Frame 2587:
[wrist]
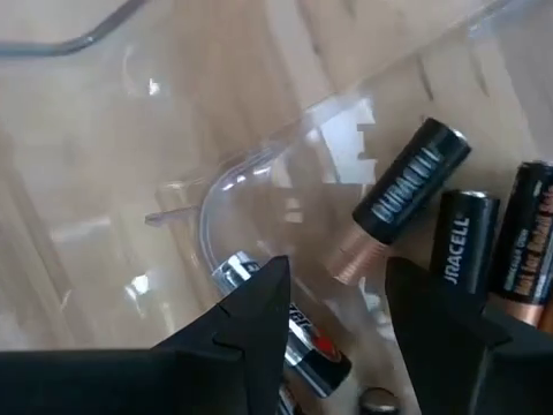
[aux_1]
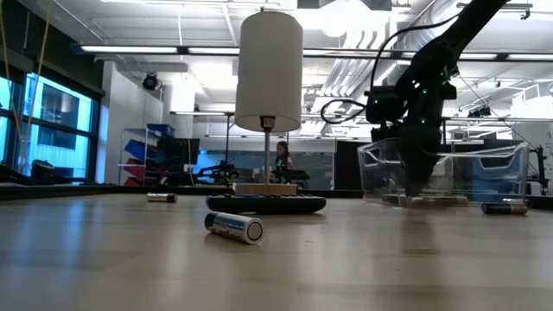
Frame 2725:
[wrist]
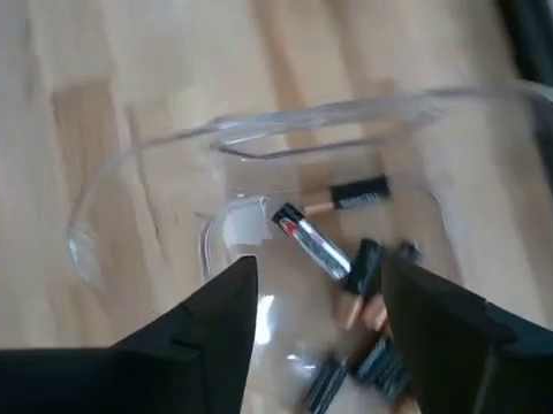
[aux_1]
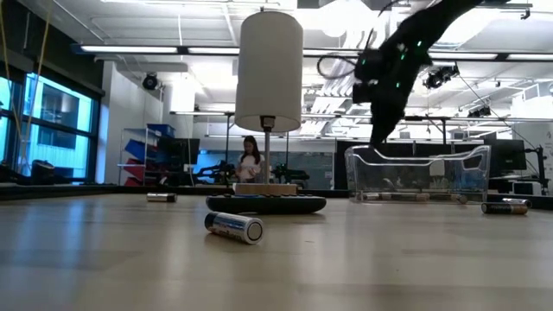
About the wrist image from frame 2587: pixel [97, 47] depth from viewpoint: 12.9 cm
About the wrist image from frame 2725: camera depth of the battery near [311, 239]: 21.8 cm
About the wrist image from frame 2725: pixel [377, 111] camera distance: 22.2 cm
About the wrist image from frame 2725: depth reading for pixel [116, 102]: 23.6 cm
